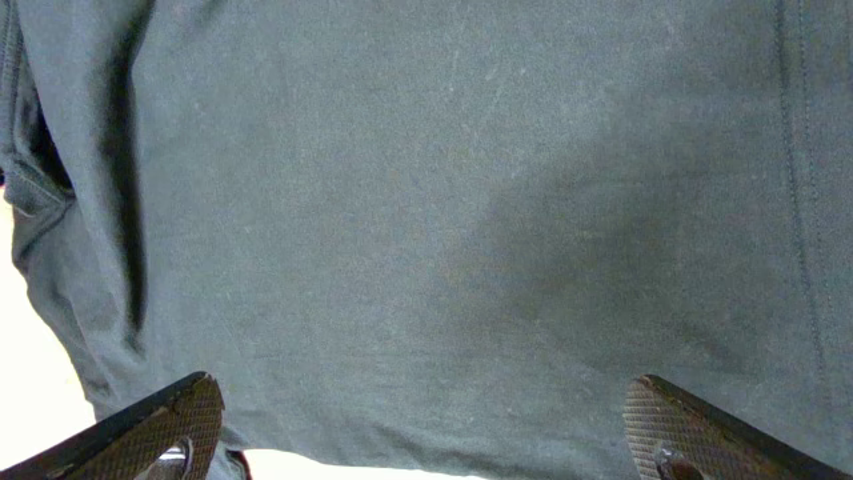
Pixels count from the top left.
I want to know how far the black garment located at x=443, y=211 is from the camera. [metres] 0.221
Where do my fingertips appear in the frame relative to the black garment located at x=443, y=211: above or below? below
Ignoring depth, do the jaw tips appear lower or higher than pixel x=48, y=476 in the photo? higher
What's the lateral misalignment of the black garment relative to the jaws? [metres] 0.010 right
